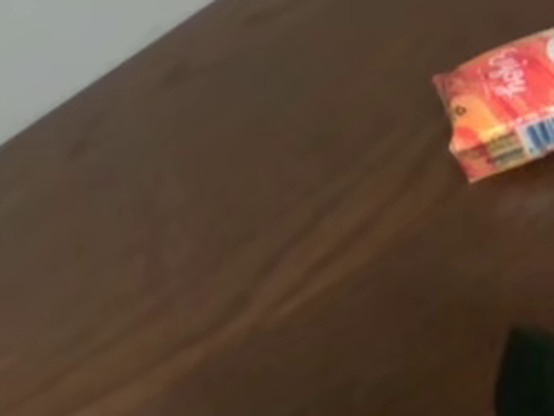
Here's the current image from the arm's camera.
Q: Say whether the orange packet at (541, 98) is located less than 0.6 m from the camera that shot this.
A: yep
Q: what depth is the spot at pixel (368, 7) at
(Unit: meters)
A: 0.49
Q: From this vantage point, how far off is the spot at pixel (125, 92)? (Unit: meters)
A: 0.56
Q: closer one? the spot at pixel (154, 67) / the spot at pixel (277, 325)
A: spot at pixel (277, 325)
